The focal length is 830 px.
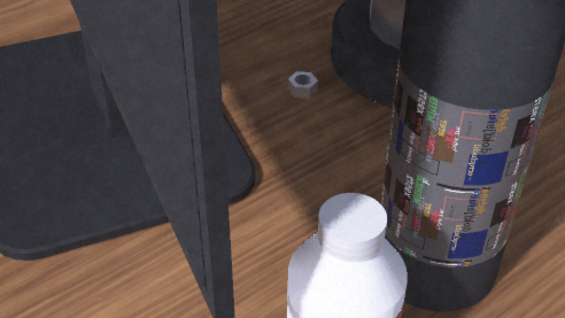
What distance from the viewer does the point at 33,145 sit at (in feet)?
1.87

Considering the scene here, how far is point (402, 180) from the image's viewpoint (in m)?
0.43

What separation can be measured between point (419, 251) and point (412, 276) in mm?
21

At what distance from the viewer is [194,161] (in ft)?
0.93

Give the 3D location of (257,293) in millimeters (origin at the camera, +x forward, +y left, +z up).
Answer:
(488, 14, -79)

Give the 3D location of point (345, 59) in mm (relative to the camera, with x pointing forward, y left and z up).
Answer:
(621, -47, 74)

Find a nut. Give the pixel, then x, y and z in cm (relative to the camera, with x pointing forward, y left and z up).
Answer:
(302, 85), at (62.0, -1.5, 5.4)

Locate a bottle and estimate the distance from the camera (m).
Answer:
(343, 310), 0.367 m

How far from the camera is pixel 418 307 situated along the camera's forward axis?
479 mm

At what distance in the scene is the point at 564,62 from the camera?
66.4 centimetres

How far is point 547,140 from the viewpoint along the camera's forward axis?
23.31 inches

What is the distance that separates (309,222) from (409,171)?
123 mm

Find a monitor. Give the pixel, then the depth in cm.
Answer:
(72, 125), 58.4 cm

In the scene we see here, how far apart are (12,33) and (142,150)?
34.7 cm

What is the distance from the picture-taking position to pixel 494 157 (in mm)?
398

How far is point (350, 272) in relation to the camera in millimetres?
363

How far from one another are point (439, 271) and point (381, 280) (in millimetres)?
96
